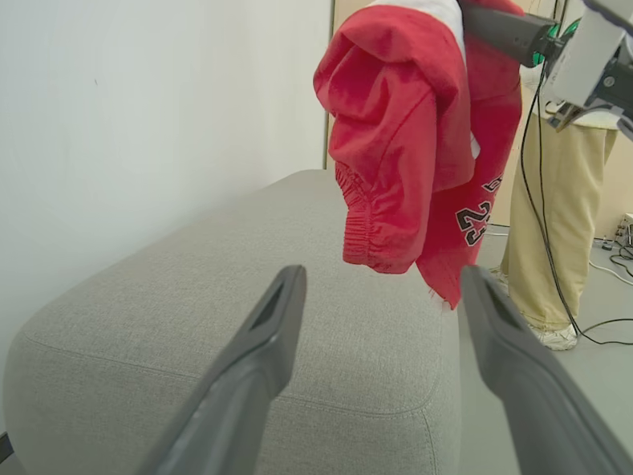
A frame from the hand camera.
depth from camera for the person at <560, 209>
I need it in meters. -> Maybe 0.887 meters.
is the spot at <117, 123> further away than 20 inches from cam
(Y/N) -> Y
